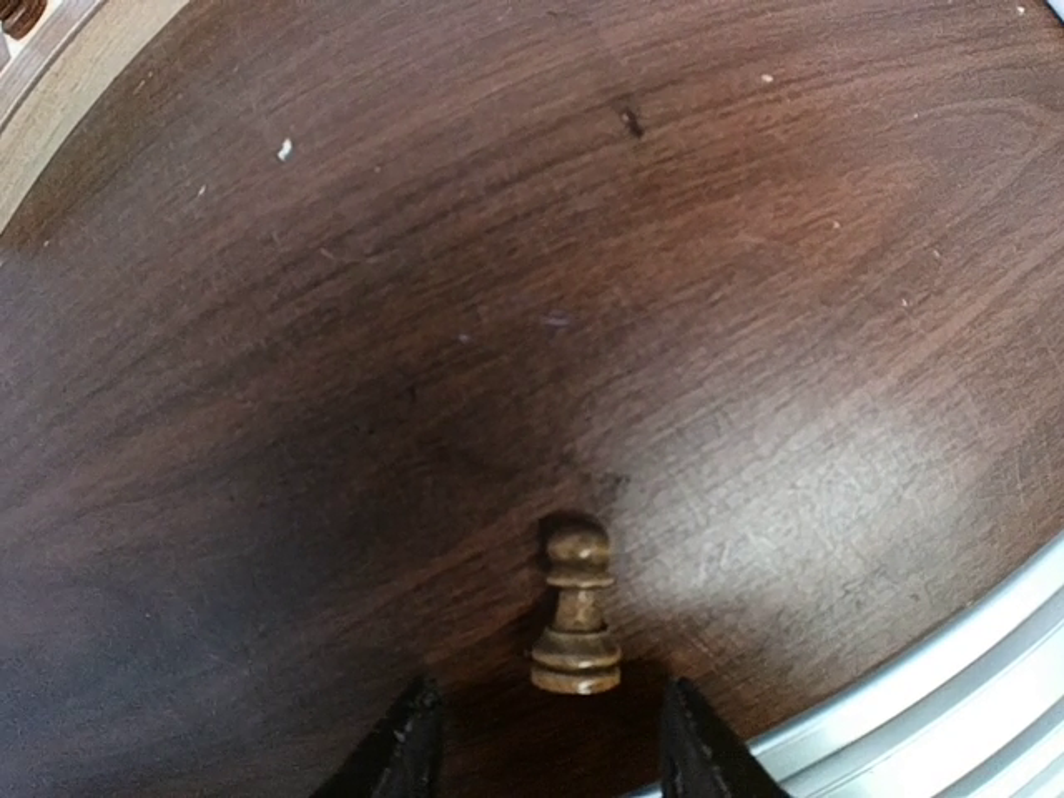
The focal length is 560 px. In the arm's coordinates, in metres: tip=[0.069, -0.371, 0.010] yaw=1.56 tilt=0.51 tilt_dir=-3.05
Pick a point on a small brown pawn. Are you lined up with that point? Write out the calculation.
Small brown pawn: at (579, 615)
Spot straight below the gripper: (554, 700)
Error right in the image ≈ 0.004 m
Error up in the image ≈ 0.018 m
Image right, in the arm's axes = (cos(yaw), sin(yaw)) = (cos(1.56), sin(1.56)) = (0.011, 1.000)
Image up, in the arm's axes = (-sin(yaw), cos(yaw)) = (-1.000, 0.011)
Move = error right * image right + error up * image up = 0.004 * (0.011, 1.000) + 0.018 * (-1.000, 0.011) = (-0.018, 0.004) m
New position = tip + move = (0.069, -0.371) + (-0.018, 0.004) = (0.051, -0.367) m
Distance to move = sqrt((-0.018)^2 + 0.004^2) = 0.018 m
Lined up (within 0.02 m)? 0.018 < 0.02, so yes
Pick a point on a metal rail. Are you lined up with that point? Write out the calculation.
Metal rail: at (931, 699)
Spot straight below the gripper: (554, 700)
Error right in the image ≈ 0.080 m
Error up in the image ≈ -0.006 m
Image right, in the arm's axes = (cos(yaw), sin(yaw)) = (cos(1.56), sin(1.56)) = (0.011, 1.000)
Image up, in the arm's axes = (-sin(yaw), cos(yaw)) = (-1.000, 0.011)
Move = error right * image right + error up * image up = 0.080 * (0.011, 1.000) + (-0.006) * (-1.000, 0.011) = (0.007, 0.080) m
New position = tip + move = (0.069, -0.371) + (0.007, 0.080) = (0.076, -0.291) m
Distance to move = sqrt(0.007^2 + 0.080^2) = 0.080 m
Lined up (within 0.02 m)? 0.080 >= 0.02, so no
